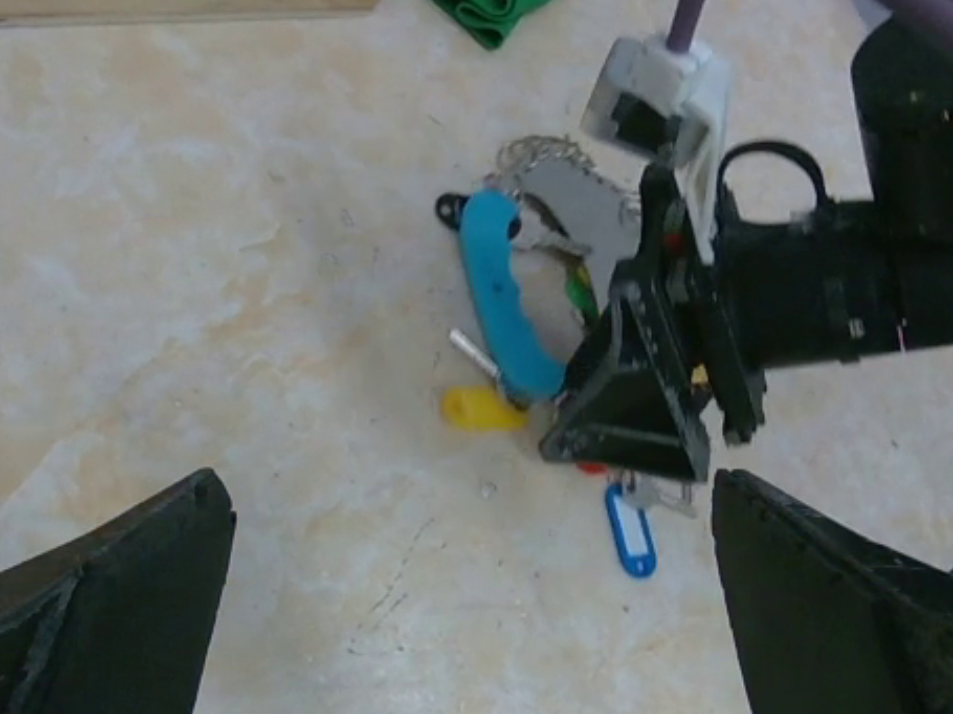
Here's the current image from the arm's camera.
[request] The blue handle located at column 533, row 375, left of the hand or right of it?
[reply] Right
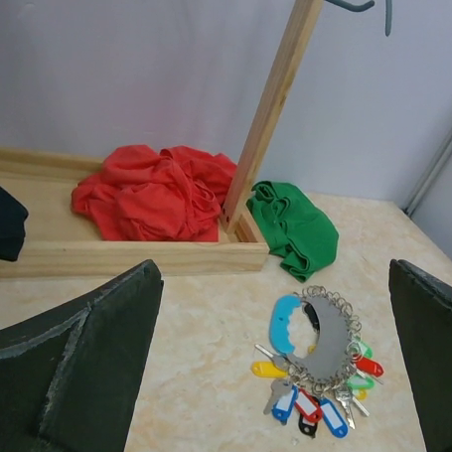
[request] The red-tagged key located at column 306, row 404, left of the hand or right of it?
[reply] Right
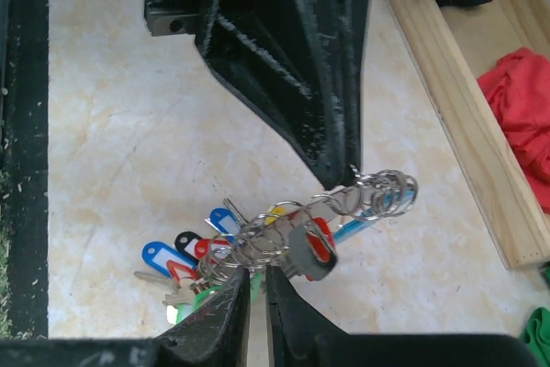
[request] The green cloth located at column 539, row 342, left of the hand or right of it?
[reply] Right
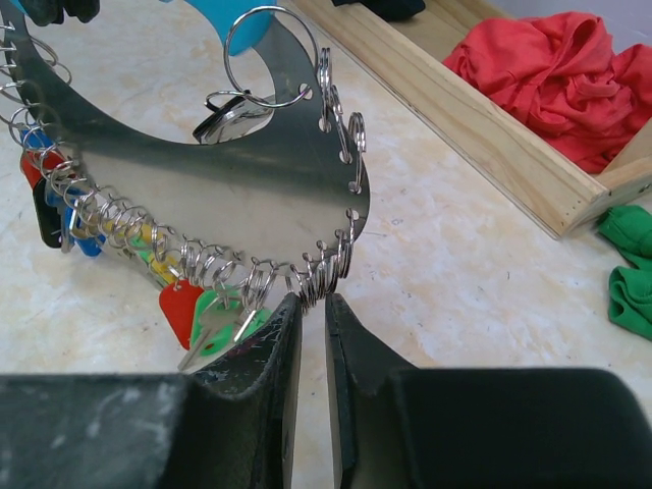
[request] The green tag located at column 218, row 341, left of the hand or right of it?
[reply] Left
